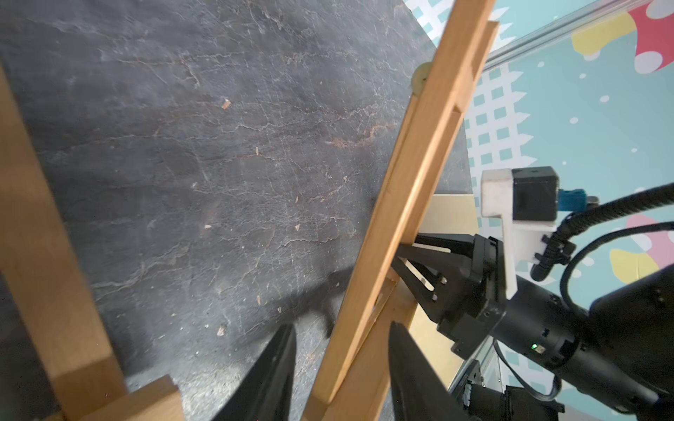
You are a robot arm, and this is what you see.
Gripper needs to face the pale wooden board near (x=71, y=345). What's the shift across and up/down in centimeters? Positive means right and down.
(-11.2, 0.5)

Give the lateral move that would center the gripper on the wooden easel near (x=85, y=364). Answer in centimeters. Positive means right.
-10.9

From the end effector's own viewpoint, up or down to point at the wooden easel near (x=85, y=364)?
down

